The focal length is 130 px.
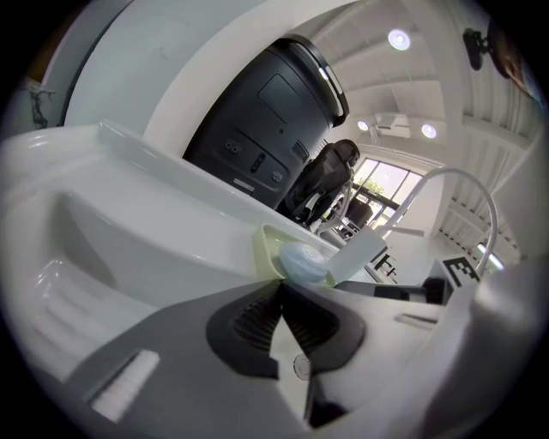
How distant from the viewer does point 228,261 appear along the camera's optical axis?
10.6 cm

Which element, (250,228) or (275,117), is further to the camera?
(275,117)

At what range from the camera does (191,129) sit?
26.1 cm

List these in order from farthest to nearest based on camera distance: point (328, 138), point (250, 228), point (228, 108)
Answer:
1. point (328, 138)
2. point (228, 108)
3. point (250, 228)

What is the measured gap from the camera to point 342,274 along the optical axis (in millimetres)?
202

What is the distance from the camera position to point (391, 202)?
3.792m

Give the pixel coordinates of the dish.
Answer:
(268,249)

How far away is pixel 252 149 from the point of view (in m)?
0.436

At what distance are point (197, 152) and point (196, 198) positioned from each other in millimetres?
342

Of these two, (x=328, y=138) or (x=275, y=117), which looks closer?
(x=275, y=117)

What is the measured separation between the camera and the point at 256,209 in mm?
179

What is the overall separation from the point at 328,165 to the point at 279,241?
94.7 centimetres

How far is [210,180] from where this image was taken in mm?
142

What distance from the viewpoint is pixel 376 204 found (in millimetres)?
4248

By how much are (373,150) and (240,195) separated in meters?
6.863

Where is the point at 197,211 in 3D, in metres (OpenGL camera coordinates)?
(-0.084, 0.008, -0.125)

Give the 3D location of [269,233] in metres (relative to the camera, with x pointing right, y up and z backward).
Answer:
(-0.009, -0.021, -0.178)

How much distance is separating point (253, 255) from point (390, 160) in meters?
6.625
